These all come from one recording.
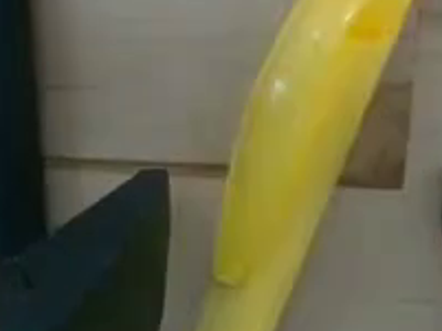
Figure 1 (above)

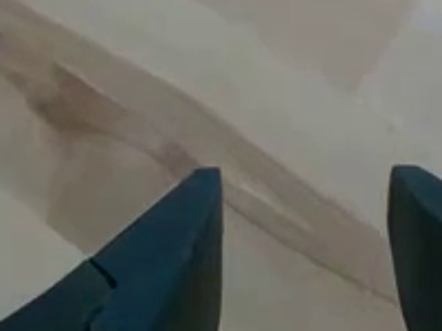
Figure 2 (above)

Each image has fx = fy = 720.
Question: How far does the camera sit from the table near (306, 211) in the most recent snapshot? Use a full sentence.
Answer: In camera coordinates, the table near (306, 211) in the most recent snapshot has a depth of 22.6 cm.

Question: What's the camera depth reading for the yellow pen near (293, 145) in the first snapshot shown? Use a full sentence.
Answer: As far as I can tell, the yellow pen near (293, 145) in the first snapshot shown is 9.5 cm from the camera.

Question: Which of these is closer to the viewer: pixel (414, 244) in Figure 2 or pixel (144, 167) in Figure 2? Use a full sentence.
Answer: For pixel (414, 244) in Figure 2 versus pixel (144, 167) in Figure 2, closer to the camera is pixel (414, 244) in Figure 2.

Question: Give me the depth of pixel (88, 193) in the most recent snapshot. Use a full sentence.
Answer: Pixel (88, 193) in the most recent snapshot appears at a camera distance of 23.1 cm.

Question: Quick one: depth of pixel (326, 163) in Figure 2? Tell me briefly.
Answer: Pixel (326, 163) in Figure 2 sits 22.9 cm from the camera.

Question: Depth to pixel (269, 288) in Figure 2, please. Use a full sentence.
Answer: The z-distance from the camera to pixel (269, 288) in Figure 2 is 22.3 cm.

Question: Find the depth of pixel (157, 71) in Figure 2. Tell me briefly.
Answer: Pixel (157, 71) in Figure 2 sits 23.9 cm from the camera.

